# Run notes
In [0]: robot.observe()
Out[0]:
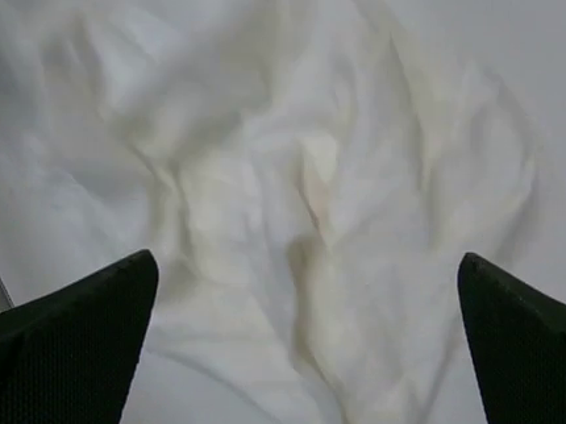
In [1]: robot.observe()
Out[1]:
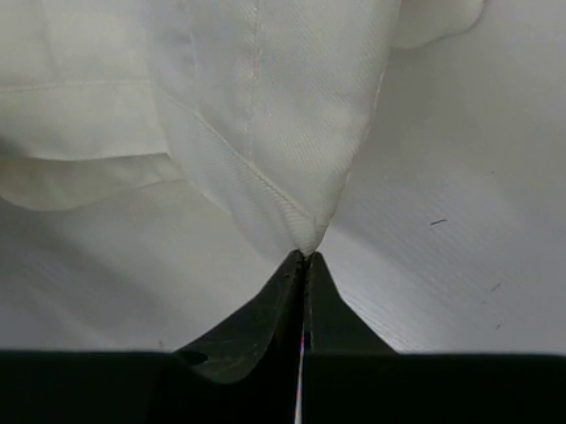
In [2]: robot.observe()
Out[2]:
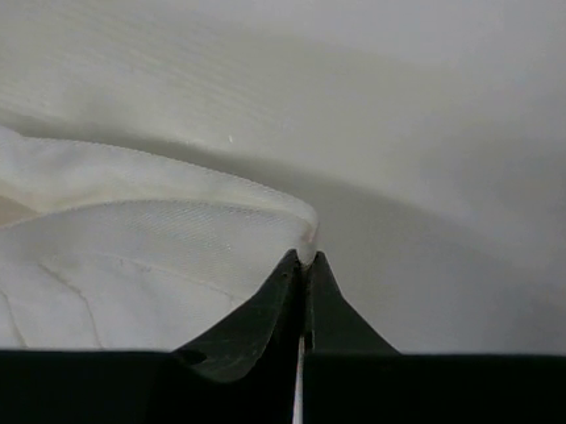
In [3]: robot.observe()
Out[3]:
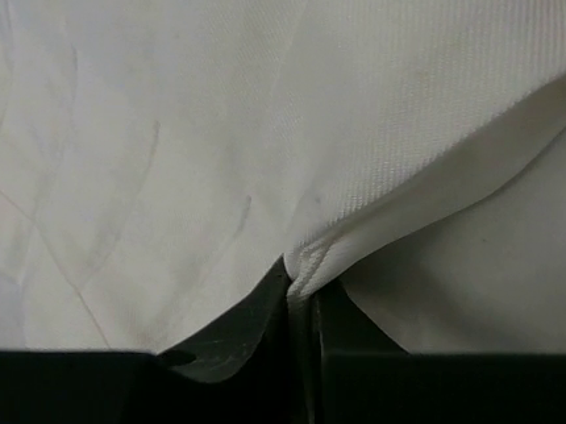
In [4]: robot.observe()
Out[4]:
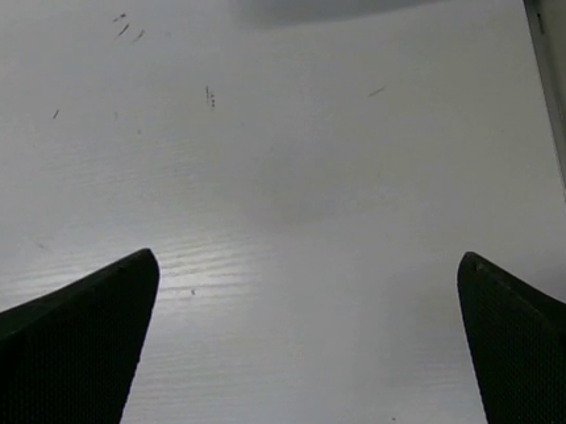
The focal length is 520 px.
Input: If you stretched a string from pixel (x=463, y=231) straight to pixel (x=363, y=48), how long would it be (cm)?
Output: 14.7
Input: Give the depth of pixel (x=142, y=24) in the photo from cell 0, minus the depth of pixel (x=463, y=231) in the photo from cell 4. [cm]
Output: 12.6
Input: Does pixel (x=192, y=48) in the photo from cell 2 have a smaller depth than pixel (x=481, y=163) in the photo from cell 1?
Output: no
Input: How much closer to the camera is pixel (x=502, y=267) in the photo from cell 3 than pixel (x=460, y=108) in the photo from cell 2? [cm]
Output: 15.1
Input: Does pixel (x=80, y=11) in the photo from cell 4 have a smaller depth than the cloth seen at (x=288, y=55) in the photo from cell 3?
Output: no
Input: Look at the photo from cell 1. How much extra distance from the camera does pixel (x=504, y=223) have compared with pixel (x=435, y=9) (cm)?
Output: 3.2
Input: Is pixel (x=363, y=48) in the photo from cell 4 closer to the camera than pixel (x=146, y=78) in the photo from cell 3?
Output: no
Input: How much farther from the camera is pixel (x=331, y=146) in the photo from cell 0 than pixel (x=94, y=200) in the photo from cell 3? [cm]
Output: 20.8
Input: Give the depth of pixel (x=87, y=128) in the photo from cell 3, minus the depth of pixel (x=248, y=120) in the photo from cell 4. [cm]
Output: -16.6
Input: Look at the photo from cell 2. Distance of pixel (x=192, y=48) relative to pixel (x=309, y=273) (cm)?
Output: 18.9
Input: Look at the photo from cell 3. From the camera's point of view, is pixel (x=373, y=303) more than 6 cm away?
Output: yes
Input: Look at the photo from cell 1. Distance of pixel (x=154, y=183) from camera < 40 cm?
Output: yes
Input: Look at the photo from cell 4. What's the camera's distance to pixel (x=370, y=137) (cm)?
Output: 35.4
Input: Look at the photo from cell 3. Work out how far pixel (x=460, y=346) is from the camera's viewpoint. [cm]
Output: 12.9
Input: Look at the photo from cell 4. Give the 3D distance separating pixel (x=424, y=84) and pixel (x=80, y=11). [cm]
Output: 26.6
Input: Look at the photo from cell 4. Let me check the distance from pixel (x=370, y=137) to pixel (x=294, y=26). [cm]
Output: 10.0
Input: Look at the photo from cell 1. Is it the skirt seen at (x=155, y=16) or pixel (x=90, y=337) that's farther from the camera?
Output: pixel (x=90, y=337)
